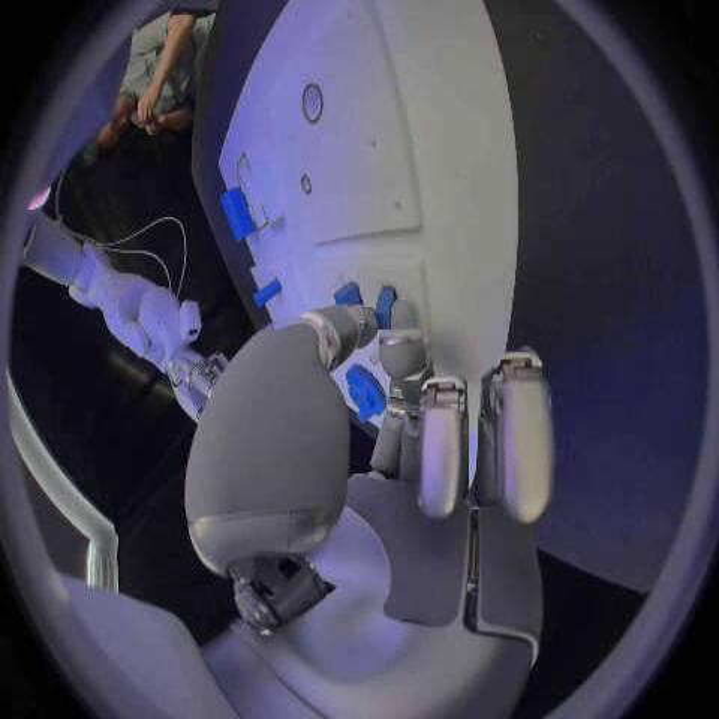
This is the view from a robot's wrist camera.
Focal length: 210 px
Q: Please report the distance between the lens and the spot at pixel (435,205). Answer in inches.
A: roughly 3.6 inches
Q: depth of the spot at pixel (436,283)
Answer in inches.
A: roughly 4.6 inches
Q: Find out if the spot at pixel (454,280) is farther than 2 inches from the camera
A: yes
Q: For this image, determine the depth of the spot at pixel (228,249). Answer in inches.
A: roughly 15.6 inches
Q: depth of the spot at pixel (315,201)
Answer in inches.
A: roughly 5.4 inches
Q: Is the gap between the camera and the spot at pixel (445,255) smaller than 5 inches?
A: yes
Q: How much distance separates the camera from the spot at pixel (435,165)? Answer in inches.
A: roughly 3.2 inches
